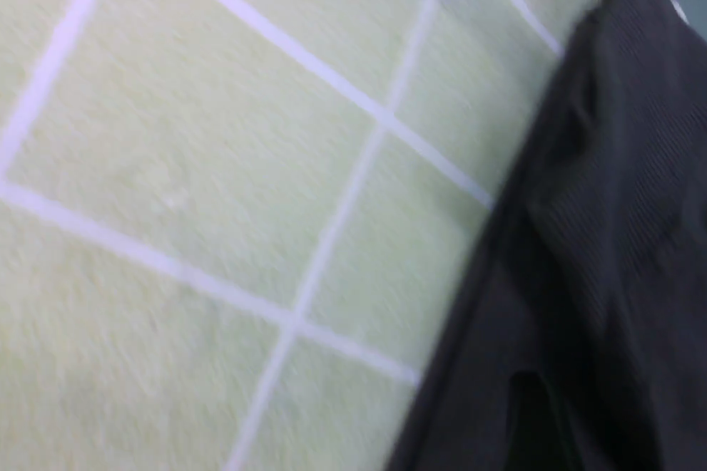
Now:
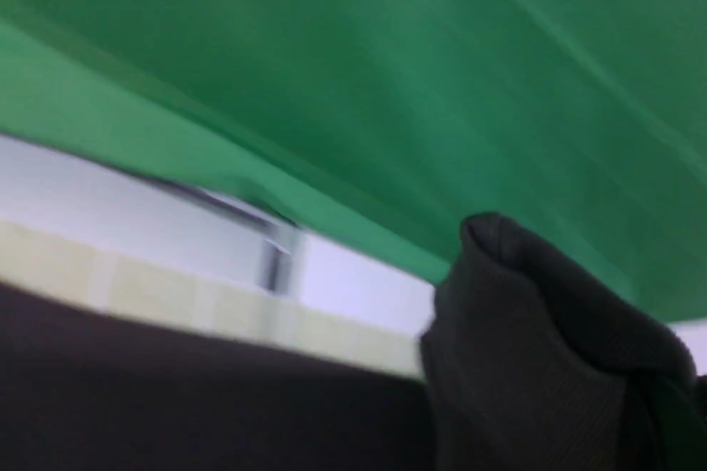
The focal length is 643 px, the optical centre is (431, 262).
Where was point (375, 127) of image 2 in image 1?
out of view
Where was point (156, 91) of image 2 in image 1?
out of view
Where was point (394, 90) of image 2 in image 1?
out of view
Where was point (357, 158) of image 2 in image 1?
out of view
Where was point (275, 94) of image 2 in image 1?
out of view
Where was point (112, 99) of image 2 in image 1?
out of view
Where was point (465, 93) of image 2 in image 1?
out of view
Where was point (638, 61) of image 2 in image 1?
out of view
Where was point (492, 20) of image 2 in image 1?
out of view
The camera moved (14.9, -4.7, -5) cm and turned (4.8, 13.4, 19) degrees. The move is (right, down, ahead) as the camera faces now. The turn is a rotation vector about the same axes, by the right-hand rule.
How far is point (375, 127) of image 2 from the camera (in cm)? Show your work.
Match in image 1: out of view, so can't triangulate
Depth by eye ≈ 29.9 cm
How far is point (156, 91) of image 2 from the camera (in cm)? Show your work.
Match in image 1: out of view, so can't triangulate
Depth by eye ≈ 26.8 cm
